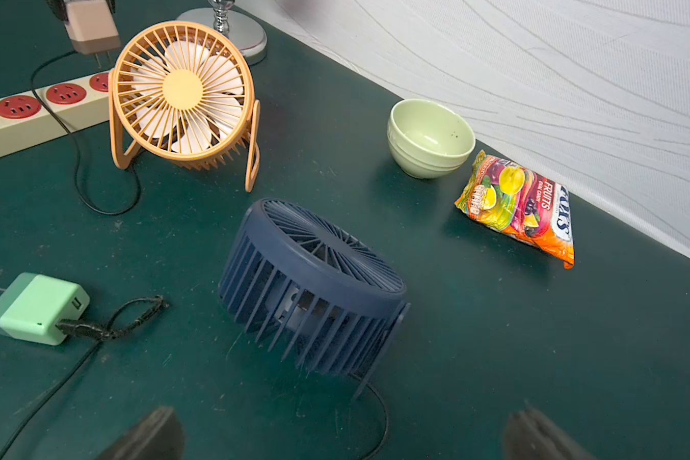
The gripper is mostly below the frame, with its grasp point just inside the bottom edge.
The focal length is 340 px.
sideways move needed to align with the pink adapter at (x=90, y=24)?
10.0 in to the left, more or less.
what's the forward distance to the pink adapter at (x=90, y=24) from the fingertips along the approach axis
About 13.1 in along the axis.
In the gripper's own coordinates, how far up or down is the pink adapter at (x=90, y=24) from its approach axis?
The pink adapter at (x=90, y=24) is 4.4 in up.
